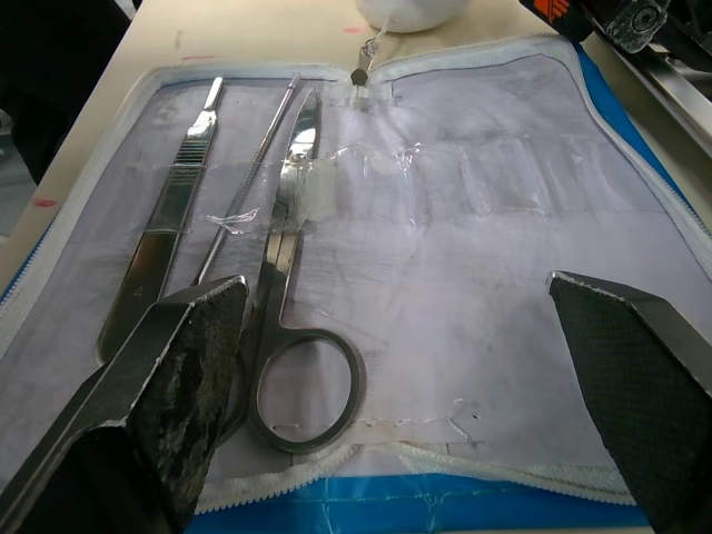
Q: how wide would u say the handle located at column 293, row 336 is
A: 0.9 in.
